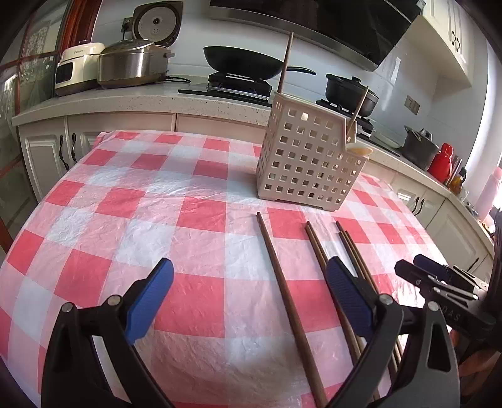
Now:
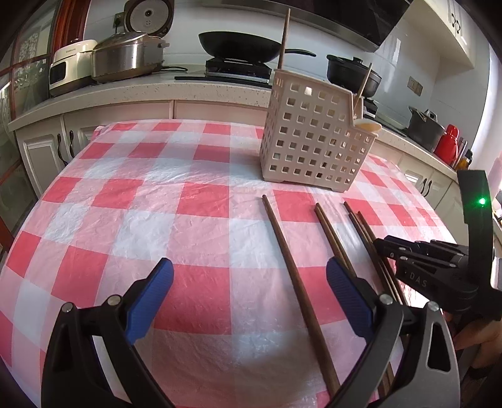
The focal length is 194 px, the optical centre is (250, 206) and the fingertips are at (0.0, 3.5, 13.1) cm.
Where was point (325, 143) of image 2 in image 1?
[318, 165]
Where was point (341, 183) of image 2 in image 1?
[331, 203]
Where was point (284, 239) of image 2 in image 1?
[275, 254]
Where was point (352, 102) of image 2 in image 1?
[345, 128]
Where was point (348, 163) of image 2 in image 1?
[339, 184]
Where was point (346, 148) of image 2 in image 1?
[337, 170]
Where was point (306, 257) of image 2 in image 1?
[295, 271]
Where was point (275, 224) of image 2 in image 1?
[267, 240]
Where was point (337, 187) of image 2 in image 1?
[328, 206]
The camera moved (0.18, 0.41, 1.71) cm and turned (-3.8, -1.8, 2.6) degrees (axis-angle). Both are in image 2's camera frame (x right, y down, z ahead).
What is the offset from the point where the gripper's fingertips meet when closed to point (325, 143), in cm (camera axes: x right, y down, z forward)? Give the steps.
In image 1: (318, 165)
Lens distortion: small
With the camera's turn undone = (318, 165) rotated by (3.8, 1.8, -2.6) degrees = (324, 147)
Parallax in y = 147 - 143 = 4 px, too small to triangulate
Depth ~ 22.3 cm
Right of the camera ~ 9.5 cm
Down from the camera ~ -8.0 cm
From the fingertips = (right, down, depth) - fingertips = (9.5, -8.0, 22.3) - (0.0, 3.5, 13.1) = (9.5, -11.5, 9.2) cm
Between the fingers? no
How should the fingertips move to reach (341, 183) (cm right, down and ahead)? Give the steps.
In image 1: (331, 203)
Lens distortion: small
With the camera's turn undone = (331, 203) rotated by (3.8, 1.8, -2.6) degrees = (338, 186)
Parallax in x = 338 - 341 = -3 px, too small to triangulate
Depth ~ 26.7 cm
Right of the camera ~ 13.6 cm
Down from the camera ~ -3.5 cm
From the fingertips = (right, down, depth) - fingertips = (13.6, -3.5, 26.7) - (0.0, 3.5, 13.1) = (13.6, -7.0, 13.6) cm
Between the fingers? no
